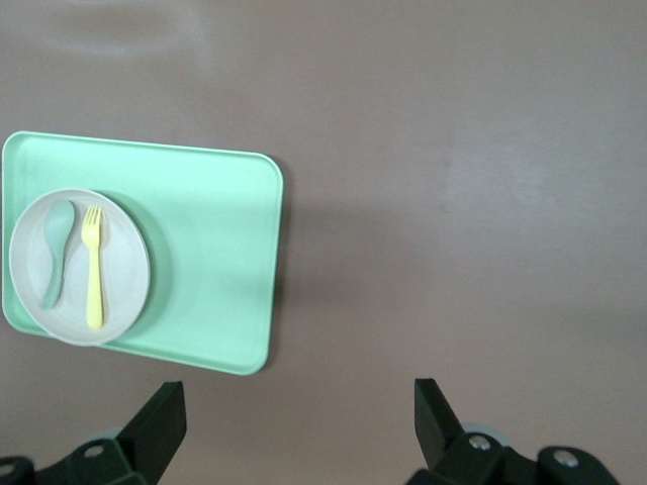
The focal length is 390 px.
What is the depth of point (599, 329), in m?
0.405
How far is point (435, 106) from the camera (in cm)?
41.1
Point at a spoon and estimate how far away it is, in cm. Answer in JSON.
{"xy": [59, 221], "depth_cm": 47.6}
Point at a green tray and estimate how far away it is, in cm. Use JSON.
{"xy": [203, 206], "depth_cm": 46.7}
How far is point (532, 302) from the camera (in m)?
0.415
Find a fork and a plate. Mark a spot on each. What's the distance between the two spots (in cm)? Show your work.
Fork: at (91, 229), depth ≈ 48.0 cm
Plate: at (124, 258), depth ≈ 48.9 cm
Gap in the image plane ≈ 5.1 cm
Depth gap = 48.9 - 48.0 = 0.9 cm
Total distance = √(gap in the image plane² + depth gap²) = √(5.1² + 0.9²) = 5.2 cm
